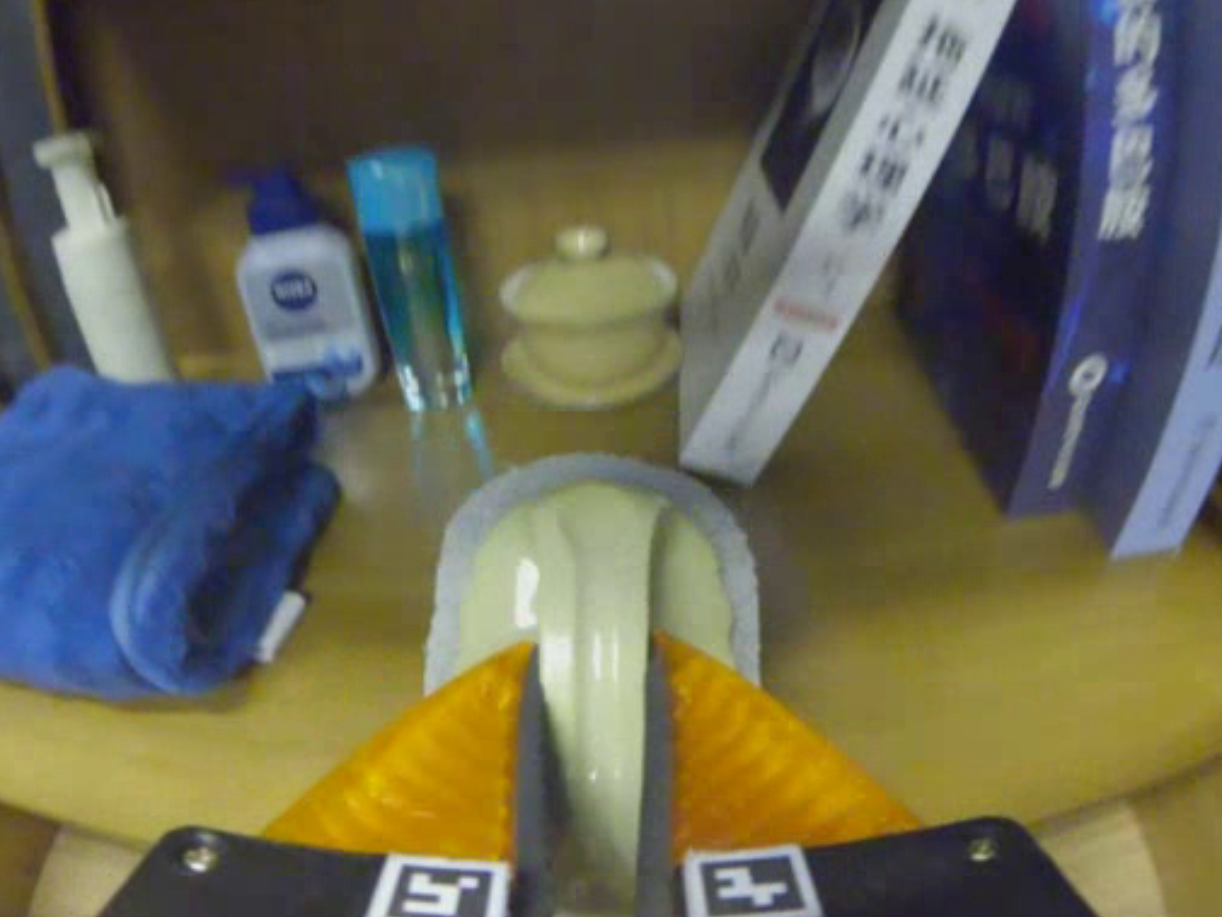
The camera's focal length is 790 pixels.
which of the wooden tabletop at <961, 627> and the white pump bottle at <98, 264> does the camera see from farther away -> the white pump bottle
Which one is closer to the lens, the folded blue towel or the squat white bottle at <306, 289>, in this image? -> the folded blue towel
Width across the lidded cup, please. I need it in centimeters. -> 7.6cm
Camera distance of the lidded cup? I need it in centimeters. -> 34.1cm
